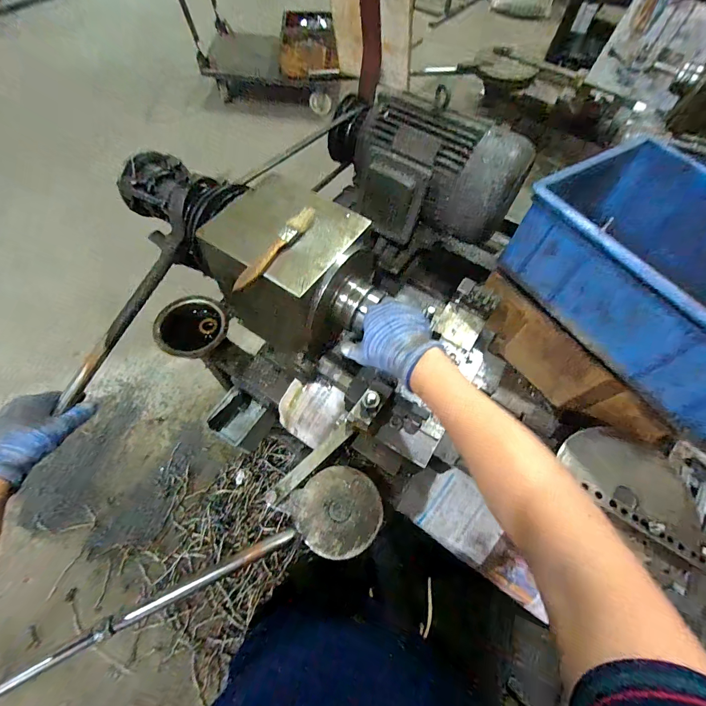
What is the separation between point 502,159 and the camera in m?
0.56

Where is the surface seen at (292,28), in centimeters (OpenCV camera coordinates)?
(-37.1, -199.8, 211.1)

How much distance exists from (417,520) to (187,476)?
3.227 feet

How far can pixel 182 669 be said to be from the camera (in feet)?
3.26

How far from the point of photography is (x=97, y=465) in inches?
49.57

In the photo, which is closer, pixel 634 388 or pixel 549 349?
pixel 634 388

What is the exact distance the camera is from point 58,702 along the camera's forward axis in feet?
3.10

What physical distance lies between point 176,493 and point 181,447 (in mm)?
160

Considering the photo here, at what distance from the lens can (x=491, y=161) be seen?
22.09 inches

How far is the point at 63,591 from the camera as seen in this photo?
104.0 cm

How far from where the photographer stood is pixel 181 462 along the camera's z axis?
1253 mm

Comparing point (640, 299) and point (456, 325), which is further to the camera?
point (456, 325)

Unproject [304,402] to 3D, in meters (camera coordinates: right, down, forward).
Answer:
(-0.090, 0.091, 0.633)

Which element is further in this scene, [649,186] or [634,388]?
[649,186]

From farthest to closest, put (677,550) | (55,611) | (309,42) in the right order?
1. (309,42)
2. (55,611)
3. (677,550)

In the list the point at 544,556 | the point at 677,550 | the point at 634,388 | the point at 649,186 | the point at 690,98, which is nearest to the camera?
the point at 544,556

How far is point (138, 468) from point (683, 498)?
1470 mm

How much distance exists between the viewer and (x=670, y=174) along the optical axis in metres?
0.57

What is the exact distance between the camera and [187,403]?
4.644ft

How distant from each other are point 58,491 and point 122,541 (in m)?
0.30

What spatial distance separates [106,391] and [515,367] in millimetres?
1496

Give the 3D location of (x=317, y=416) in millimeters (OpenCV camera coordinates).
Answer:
(-66, 117, 630)

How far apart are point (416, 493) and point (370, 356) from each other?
0.32 meters
